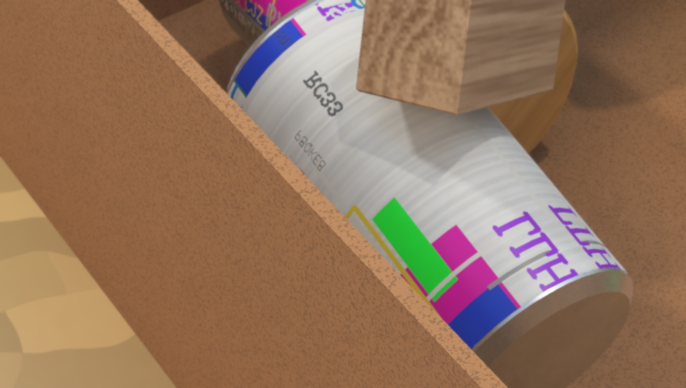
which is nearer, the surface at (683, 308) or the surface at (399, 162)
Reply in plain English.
The surface at (399, 162).

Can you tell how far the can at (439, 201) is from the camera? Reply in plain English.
Approximately 46 centimetres.

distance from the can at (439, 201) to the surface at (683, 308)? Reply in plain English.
Somewhere around 13 centimetres.

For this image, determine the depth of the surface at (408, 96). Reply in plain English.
45 centimetres.

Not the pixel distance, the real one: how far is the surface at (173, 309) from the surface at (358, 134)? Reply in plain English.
Just about 8 centimetres.

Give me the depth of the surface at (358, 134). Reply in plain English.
I'd estimate 47 centimetres.

